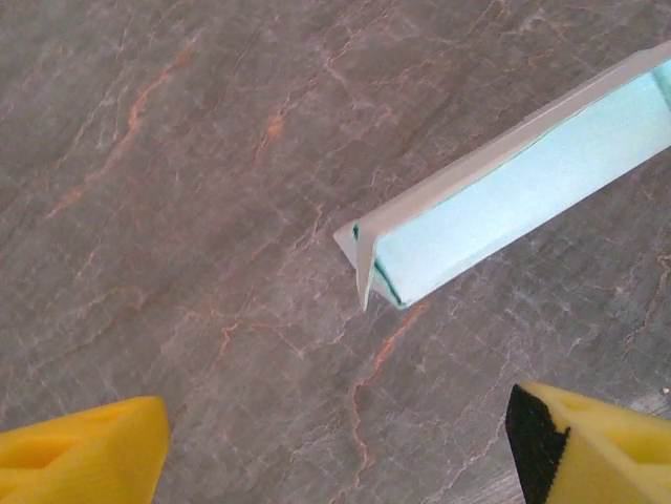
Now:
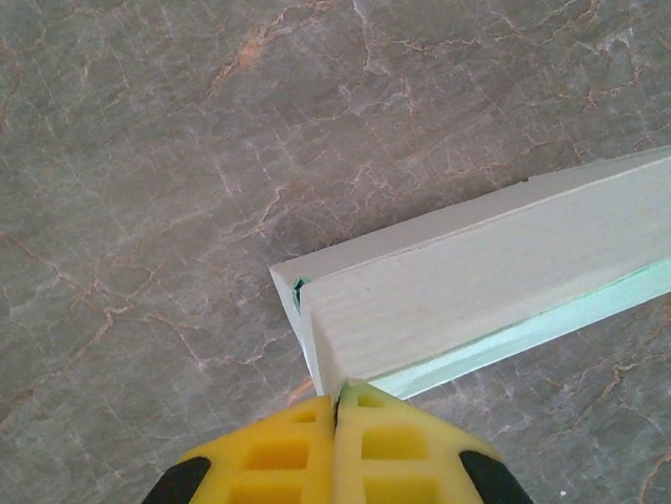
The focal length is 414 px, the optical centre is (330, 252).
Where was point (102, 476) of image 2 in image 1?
[249, 463]
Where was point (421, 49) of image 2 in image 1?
[389, 82]
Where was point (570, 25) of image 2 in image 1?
[492, 25]
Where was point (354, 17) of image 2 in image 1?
[336, 80]
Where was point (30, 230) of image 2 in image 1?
[163, 289]
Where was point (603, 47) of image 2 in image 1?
[525, 28]
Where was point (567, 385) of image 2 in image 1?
[620, 287]
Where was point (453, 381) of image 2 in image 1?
[510, 311]
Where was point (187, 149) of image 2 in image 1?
[250, 202]
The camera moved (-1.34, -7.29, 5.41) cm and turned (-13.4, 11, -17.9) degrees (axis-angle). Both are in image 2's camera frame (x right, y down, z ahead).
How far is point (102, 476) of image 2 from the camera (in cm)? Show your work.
Same point in image 1: (249, 463)
Lens distortion: small
Corrected for the turn = (249, 463) rotated by (13.4, -11, 17.9) degrees = (126, 318)
Shift in y = 318 - 476 = -158 px
Pixels from centre = 318 - 252 = 66 px
Depth = (focal length × move down - pixels from centre × move ahead) / shift = (414 × (-7.29) - 66 × 5.41) / (-158) = (-3018.06 - 357.06) / (-158) = -3375.12 / (-158) = 21.4 cm
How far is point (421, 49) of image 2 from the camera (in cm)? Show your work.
Same point in image 1: (389, 82)
Lens distortion: small
Corrected for the turn = (389, 82) rotated by (13.4, -11, 17.9) degrees = (383, -20)
Shift in y = -20 - 49 = -69 px
Pixels from centre = -20 - 252 = -272 px
Depth = (focal length × move down - pixels from centre × move ahead) / shift = (414 × (-7.29) - (-272) × 5.41) / (-69) = (-3018.06 - (-1471.52)) / (-69) = -1546.54 / (-69) = 22.4 cm
